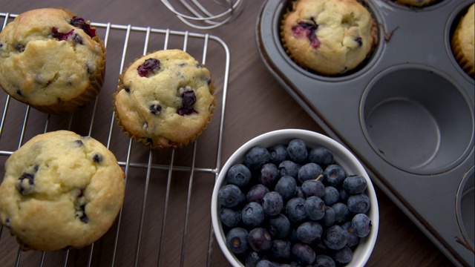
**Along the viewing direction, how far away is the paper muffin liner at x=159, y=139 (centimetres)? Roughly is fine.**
33 centimetres

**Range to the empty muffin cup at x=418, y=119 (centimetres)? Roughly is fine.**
39 centimetres

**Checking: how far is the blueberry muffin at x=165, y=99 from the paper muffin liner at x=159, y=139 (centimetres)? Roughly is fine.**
2 centimetres

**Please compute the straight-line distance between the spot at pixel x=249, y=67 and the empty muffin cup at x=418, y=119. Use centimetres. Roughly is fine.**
12 centimetres

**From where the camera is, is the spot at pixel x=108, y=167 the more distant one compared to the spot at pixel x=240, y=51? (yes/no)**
no

